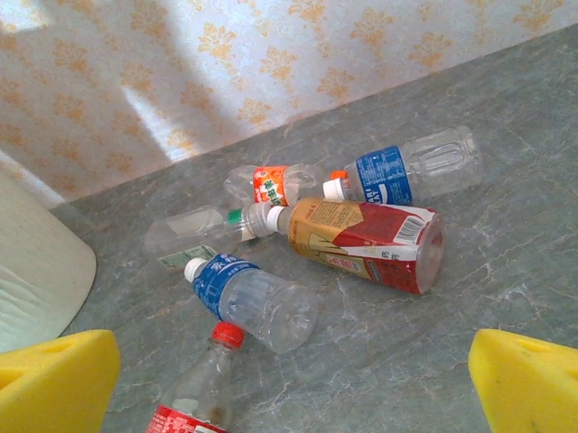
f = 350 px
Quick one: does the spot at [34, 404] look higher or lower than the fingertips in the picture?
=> The spot at [34, 404] is lower in the picture.
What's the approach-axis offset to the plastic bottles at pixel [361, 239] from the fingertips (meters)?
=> Estimated 0.20 m.
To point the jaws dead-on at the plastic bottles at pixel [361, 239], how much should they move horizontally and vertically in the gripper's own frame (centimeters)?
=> Move 6 cm to the right and 8 cm down.
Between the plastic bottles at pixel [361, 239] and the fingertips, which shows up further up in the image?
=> The plastic bottles at pixel [361, 239] is further up in the image.
